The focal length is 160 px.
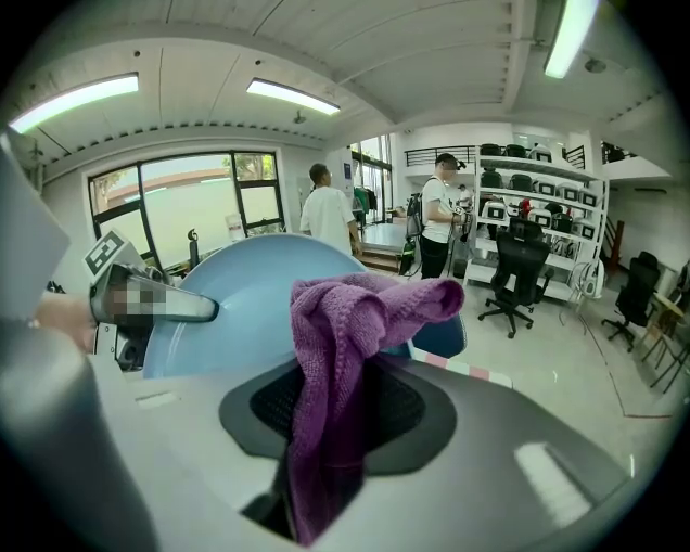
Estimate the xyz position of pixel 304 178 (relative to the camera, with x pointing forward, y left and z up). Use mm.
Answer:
(2967, 816, 1977)

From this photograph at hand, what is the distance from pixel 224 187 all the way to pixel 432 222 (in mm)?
3591

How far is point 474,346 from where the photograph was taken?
1.301 meters

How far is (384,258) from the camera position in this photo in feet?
10.719

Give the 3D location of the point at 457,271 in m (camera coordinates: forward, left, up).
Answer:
(2.536, -1.943, 0.068)

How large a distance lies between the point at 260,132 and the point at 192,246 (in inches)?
99.99

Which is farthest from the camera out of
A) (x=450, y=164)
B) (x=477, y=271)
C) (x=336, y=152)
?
(x=336, y=152)

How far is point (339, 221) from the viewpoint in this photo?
1462mm

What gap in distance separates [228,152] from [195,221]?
1.518 meters

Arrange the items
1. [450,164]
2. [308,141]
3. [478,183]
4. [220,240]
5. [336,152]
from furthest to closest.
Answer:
[336,152] > [308,141] > [220,240] > [478,183] > [450,164]

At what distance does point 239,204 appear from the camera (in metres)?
2.820

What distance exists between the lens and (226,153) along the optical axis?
7.593ft

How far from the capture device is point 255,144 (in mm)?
2493

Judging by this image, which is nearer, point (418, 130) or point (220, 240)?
point (220, 240)

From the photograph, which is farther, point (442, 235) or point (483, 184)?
point (483, 184)

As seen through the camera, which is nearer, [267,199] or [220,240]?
[220,240]

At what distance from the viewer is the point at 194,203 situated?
2.184 m

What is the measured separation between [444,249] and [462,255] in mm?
1612

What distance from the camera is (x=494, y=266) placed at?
214.7 centimetres

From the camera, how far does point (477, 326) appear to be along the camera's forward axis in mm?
1503

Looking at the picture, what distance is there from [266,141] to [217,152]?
1.020 m

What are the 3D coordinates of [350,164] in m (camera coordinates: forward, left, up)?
(4.516, -0.203, 3.480)

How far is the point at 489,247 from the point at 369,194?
4152 millimetres
